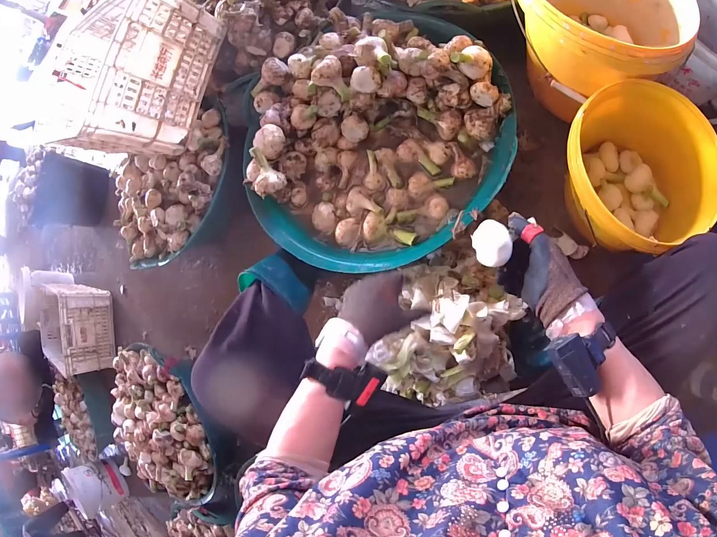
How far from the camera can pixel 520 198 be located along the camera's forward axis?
64.6cm

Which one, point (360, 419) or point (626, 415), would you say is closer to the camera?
point (626, 415)

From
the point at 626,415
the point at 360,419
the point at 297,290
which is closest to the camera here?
the point at 626,415

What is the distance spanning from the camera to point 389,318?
0.42m

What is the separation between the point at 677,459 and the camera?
164 mm

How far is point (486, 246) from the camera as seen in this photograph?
0.38 m

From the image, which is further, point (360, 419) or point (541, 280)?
point (360, 419)

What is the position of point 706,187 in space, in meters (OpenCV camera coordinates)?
(0.543, -0.132, 0.330)

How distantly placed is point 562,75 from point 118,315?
174.8 centimetres

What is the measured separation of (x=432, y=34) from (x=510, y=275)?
48.6cm

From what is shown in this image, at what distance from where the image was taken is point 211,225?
98.4 cm

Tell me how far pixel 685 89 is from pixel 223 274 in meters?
1.31

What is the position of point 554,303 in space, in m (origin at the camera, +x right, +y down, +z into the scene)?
(0.206, 0.038, 0.327)

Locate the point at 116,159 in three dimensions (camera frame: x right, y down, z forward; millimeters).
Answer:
(-1253, -534, 1397)

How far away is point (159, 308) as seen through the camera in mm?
1142

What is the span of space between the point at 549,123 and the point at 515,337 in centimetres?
45.6

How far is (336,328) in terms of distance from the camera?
393 millimetres

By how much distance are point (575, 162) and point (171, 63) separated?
767 mm

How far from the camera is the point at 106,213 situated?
1.31 m

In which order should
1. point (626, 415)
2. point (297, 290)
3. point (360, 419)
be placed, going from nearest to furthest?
1. point (626, 415)
2. point (360, 419)
3. point (297, 290)

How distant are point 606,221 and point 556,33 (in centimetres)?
27.2

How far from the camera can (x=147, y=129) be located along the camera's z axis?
57.6 centimetres
